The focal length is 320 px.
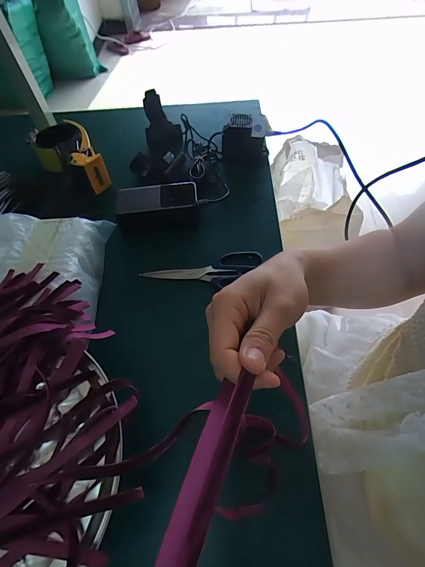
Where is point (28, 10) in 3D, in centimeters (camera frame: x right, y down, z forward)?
(-98.4, -146.2, 170.6)

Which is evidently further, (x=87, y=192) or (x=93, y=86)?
(x=93, y=86)

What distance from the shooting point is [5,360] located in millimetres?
319

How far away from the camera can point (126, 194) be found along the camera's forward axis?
0.51 meters

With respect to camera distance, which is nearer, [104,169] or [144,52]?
[104,169]

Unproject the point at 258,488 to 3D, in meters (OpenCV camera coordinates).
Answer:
(0.046, 0.203, 0.316)

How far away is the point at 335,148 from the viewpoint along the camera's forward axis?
75.9 cm

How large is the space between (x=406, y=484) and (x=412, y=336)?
5.40 inches

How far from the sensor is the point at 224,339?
20.5cm

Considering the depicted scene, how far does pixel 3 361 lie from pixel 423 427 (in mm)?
382

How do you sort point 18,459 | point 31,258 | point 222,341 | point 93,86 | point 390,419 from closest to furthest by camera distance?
point 222,341 → point 18,459 → point 390,419 → point 31,258 → point 93,86

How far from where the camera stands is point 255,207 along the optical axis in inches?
20.73

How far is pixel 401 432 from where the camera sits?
0.27 m

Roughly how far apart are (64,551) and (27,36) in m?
2.40

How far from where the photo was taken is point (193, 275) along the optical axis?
18.43 inches

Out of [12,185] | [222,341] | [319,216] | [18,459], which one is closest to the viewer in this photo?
[222,341]

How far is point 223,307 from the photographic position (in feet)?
0.70

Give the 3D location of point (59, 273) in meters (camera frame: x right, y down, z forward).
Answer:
(-0.190, -0.013, 0.398)

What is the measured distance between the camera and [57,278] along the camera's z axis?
1.290 ft

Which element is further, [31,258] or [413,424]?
[31,258]

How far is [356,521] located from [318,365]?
0.18 metres

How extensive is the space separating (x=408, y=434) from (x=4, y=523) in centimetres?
33.4

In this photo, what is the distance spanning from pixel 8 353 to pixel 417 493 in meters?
0.41
